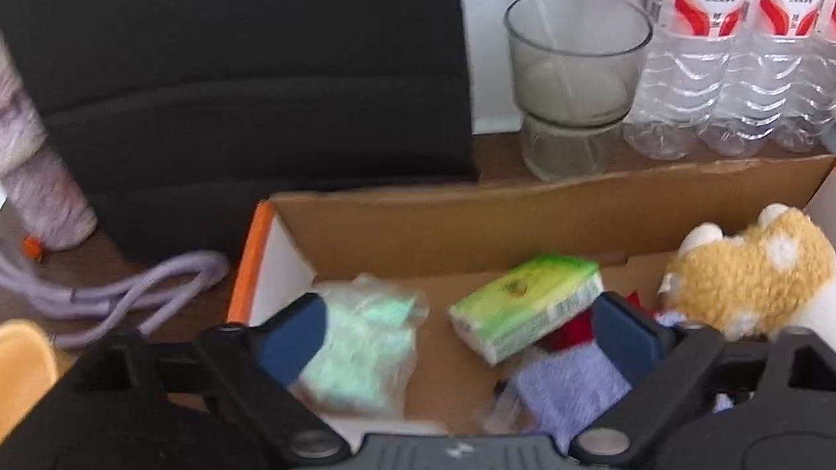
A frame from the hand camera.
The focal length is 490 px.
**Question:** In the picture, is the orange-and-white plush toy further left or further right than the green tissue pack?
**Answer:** right

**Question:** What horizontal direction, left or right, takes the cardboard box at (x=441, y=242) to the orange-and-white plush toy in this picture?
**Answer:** right

